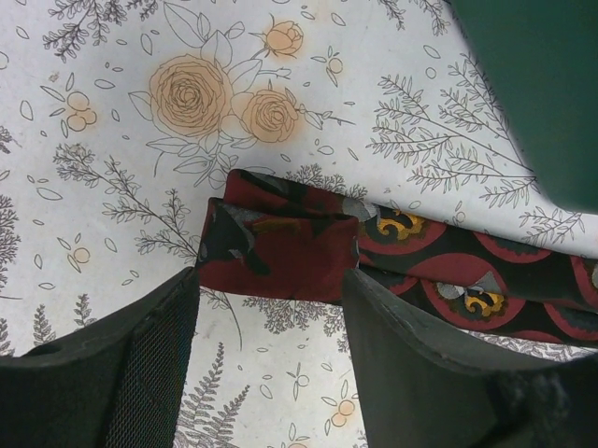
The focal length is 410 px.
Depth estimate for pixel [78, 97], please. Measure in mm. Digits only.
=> 180
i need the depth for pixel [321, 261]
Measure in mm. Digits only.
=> 181
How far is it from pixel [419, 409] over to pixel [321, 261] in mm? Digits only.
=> 110
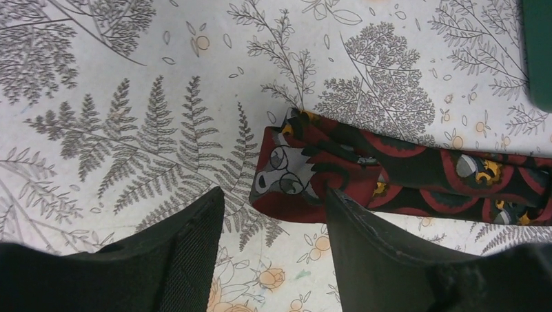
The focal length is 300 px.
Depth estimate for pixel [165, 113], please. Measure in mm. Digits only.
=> 169
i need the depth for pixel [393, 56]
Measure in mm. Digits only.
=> 202
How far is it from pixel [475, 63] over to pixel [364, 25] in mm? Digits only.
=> 98
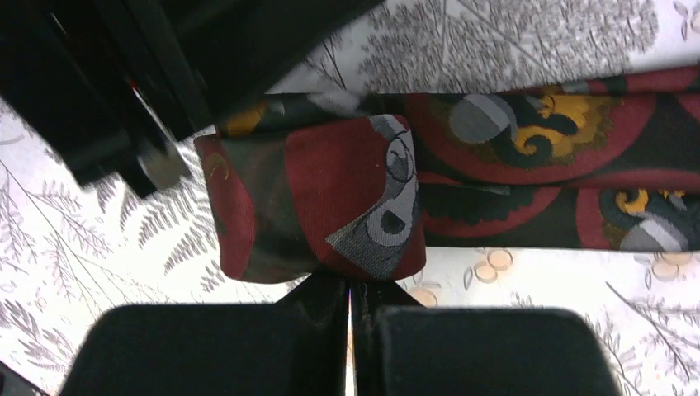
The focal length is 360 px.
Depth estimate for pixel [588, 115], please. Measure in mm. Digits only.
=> 109
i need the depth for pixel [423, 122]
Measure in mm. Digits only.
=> 120
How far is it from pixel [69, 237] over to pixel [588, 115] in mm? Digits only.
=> 237
